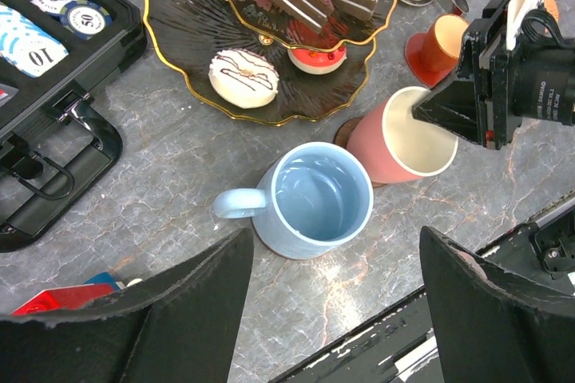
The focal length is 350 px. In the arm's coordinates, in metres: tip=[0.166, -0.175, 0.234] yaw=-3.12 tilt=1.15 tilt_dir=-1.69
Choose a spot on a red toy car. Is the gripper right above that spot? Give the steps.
Red toy car: at (59, 298)
Where the gripper would land: (270, 261)
Error right in the image: about -0.130 m
Error up in the image: about -0.027 m
Image right, in the arm's axes = (cos(yaw), sin(yaw)) = (cos(-3.12), sin(-3.12)) = (-1.000, -0.022)
Image up, in the arm's axes = (-sin(yaw), cos(yaw)) = (0.022, -1.000)
Move = error right * image right + error up * image up = -0.130 * (-1.000, -0.022) + (-0.027) * (0.022, -1.000) = (0.129, 0.030) m
Goal = tip + move = (0.166, -0.175) + (0.129, 0.030) = (0.295, -0.145) m
Distance to move = sqrt(0.129^2 + 0.030^2) = 0.132 m
Lined up (within 0.02 m)? 0.132 >= 0.02, so no
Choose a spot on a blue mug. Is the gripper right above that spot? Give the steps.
Blue mug: at (315, 200)
Where the gripper would land: (270, 261)
Error right in the image: about 0.041 m
Error up in the image: about 0.063 m
Image right, in the arm's axes = (cos(yaw), sin(yaw)) = (cos(-3.12), sin(-3.12)) = (-1.000, -0.022)
Image up, in the arm's axes = (-sin(yaw), cos(yaw)) = (0.022, -1.000)
Move = error right * image right + error up * image up = 0.041 * (-1.000, -0.022) + 0.063 * (0.022, -1.000) = (-0.040, -0.064) m
Goal = tip + move = (0.166, -0.175) + (-0.040, -0.064) = (0.126, -0.239) m
Distance to move = sqrt((-0.040)^2 + (-0.064)^2) = 0.075 m
Lined up (within 0.02 m)? 0.075 >= 0.02, so no
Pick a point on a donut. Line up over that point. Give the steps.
Donut: at (243, 77)
Where the gripper would land: (270, 261)
Error right in the image: about -0.040 m
Error up in the image: about 0.176 m
Image right, in the arm's axes = (cos(yaw), sin(yaw)) = (cos(-3.12), sin(-3.12)) = (-1.000, -0.022)
Image up, in the arm's axes = (-sin(yaw), cos(yaw)) = (0.022, -1.000)
Move = error right * image right + error up * image up = -0.040 * (-1.000, -0.022) + 0.176 * (0.022, -1.000) = (0.044, -0.175) m
Goal = tip + move = (0.166, -0.175) + (0.044, -0.175) = (0.210, -0.350) m
Distance to move = sqrt(0.044^2 + (-0.175)^2) = 0.180 m
Lined up before the move (within 0.02 m)? 0.180 >= 0.02, so no
